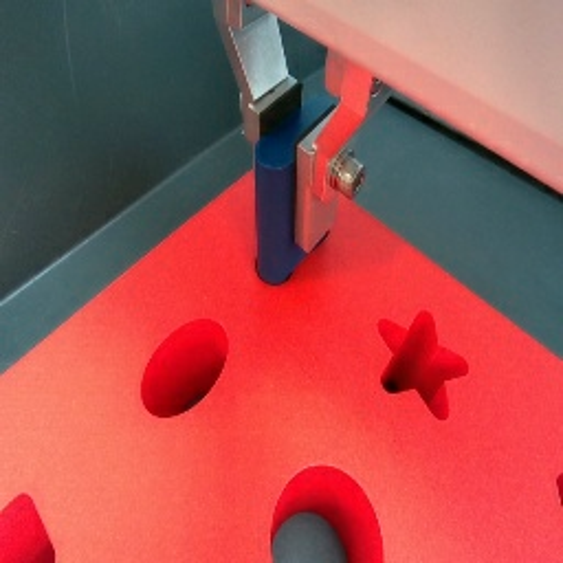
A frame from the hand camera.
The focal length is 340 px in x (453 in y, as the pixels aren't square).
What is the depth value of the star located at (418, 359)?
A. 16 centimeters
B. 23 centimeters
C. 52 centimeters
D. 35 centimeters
A
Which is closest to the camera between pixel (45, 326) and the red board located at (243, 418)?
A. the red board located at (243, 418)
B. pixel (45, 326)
A
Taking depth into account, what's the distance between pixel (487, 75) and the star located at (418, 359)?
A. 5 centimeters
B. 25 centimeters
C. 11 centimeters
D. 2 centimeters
C
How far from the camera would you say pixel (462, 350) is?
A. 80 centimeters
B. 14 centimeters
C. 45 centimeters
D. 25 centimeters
B
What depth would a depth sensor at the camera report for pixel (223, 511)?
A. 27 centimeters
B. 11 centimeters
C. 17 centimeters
B
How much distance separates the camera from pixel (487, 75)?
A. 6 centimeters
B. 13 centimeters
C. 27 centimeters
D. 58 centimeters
A
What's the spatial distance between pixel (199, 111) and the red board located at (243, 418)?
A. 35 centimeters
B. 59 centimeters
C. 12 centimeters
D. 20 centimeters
D
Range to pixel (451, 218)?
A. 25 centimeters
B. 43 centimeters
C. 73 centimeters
A
